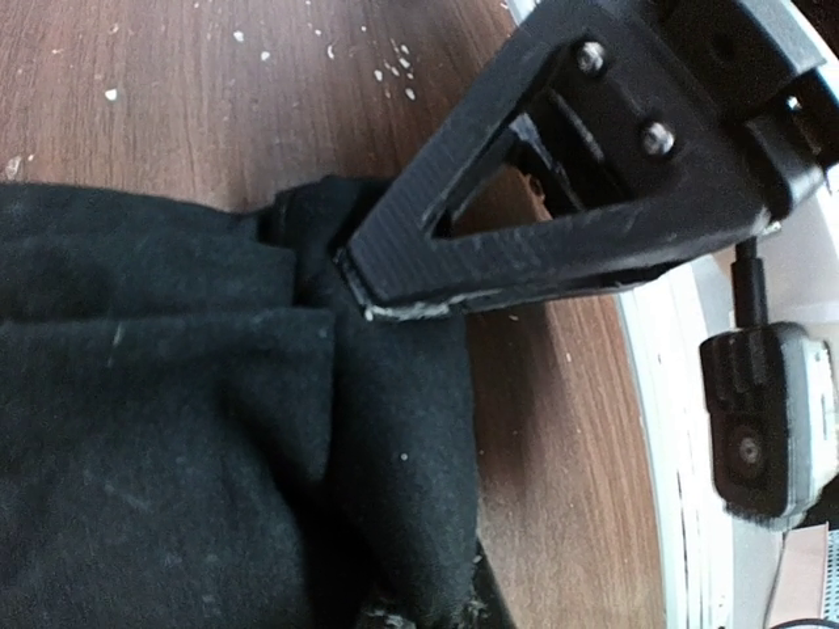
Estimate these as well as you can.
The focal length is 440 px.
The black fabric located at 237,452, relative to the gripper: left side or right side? left
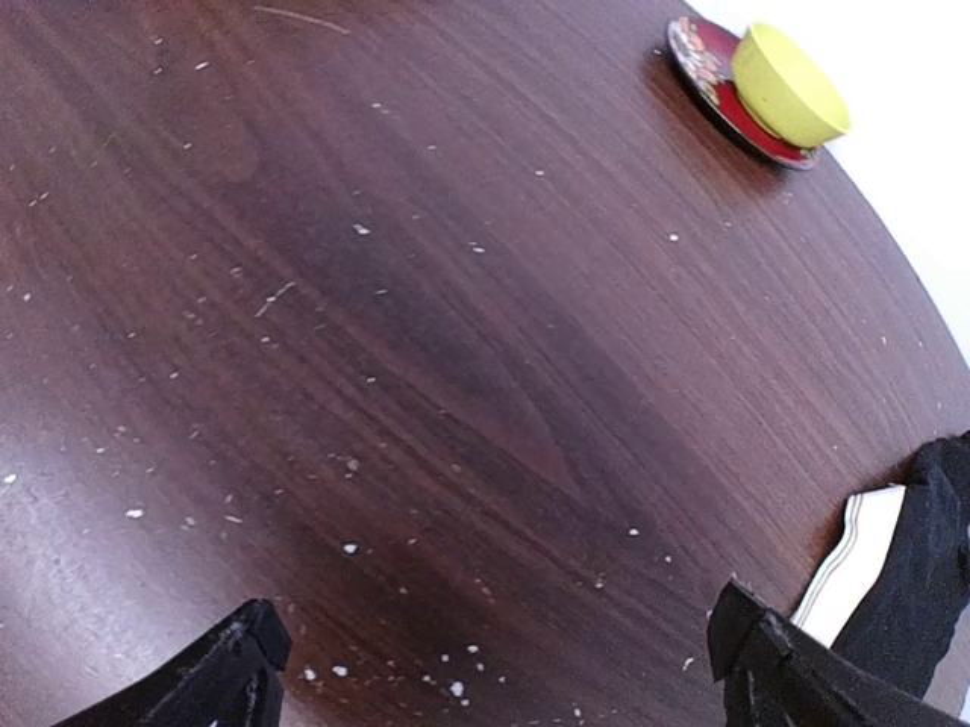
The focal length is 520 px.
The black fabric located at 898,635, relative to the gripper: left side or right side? right
